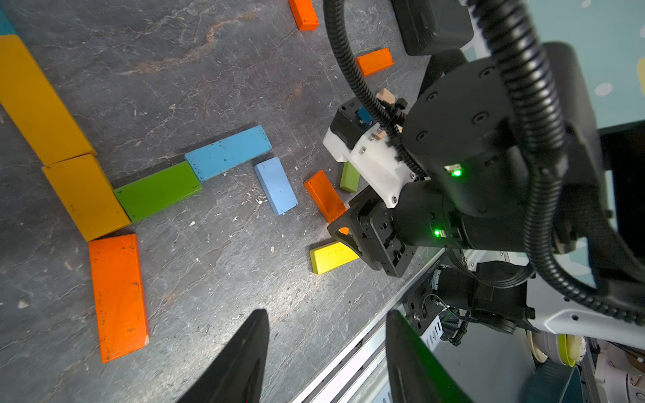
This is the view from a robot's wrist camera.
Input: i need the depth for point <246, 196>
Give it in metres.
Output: 0.257
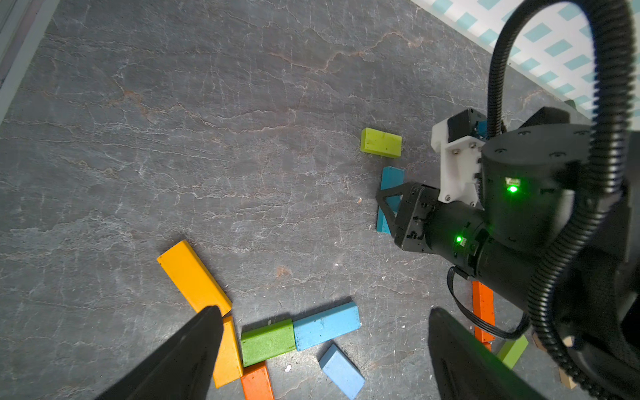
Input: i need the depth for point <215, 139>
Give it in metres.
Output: 0.271
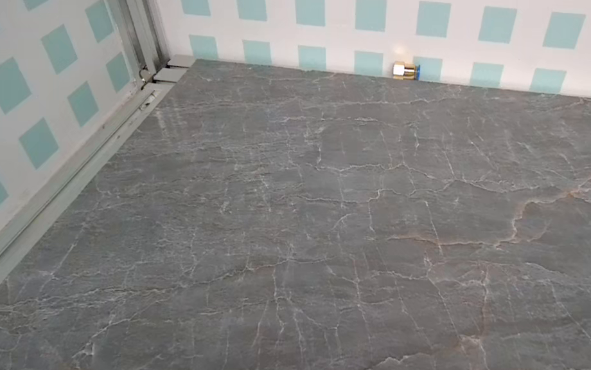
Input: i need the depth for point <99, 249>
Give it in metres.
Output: 0.274
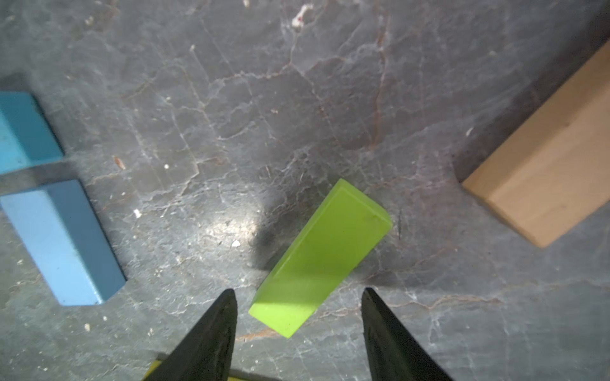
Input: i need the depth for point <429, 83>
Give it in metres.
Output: 0.077
